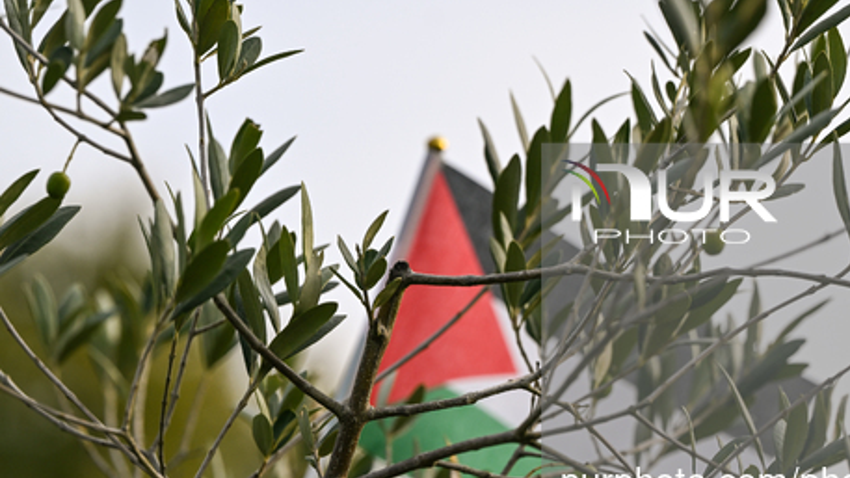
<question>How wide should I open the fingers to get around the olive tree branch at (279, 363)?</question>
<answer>Around 0.5 cm across.</answer>
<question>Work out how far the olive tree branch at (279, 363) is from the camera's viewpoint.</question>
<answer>Estimated at 55.8 cm.</answer>
